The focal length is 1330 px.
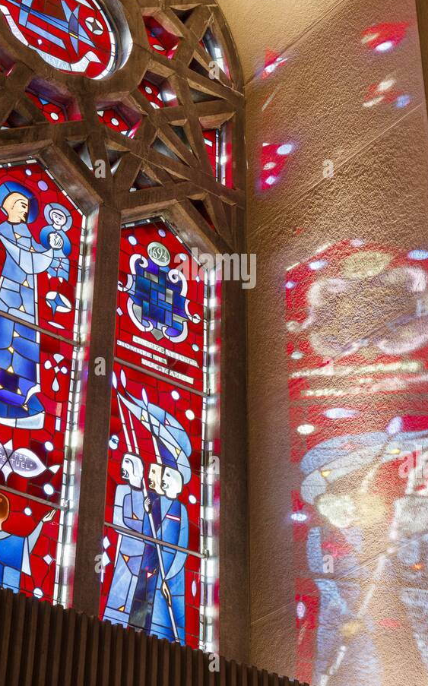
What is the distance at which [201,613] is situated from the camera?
6330mm

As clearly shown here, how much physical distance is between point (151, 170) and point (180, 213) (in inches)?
11.2

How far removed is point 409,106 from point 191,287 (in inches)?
59.8

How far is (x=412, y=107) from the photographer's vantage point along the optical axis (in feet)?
21.9

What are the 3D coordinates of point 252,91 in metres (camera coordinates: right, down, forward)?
(0.23, -1.50, 7.87)

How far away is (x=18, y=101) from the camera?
667 centimetres

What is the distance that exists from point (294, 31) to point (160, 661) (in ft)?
13.9

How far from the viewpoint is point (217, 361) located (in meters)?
7.01

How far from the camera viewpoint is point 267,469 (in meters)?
6.67

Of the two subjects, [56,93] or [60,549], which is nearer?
[60,549]

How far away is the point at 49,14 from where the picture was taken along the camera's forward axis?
7.28 meters

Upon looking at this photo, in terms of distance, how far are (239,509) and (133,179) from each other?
6.02 feet

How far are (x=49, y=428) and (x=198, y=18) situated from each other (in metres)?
3.06

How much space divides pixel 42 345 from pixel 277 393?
1268 mm

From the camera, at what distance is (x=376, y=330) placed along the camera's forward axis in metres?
6.41

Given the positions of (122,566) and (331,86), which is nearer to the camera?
(122,566)

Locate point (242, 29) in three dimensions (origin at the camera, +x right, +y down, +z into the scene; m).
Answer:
(0.18, -1.91, 8.02)

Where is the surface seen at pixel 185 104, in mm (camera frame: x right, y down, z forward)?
(-165, -1362, 7526)

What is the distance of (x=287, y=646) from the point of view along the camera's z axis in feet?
20.3

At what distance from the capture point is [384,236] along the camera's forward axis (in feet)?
21.6

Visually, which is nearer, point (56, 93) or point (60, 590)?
point (60, 590)
